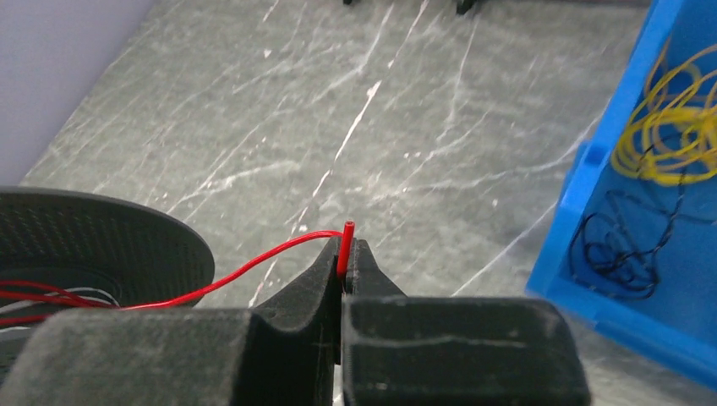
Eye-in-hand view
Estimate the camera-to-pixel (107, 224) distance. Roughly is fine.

19 cm

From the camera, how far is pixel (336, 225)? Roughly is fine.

35 cm

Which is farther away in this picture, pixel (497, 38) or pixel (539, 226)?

pixel (497, 38)

